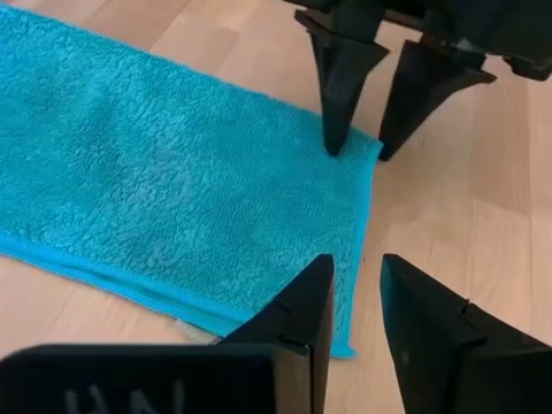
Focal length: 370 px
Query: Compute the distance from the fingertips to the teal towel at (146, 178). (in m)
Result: 0.15 m
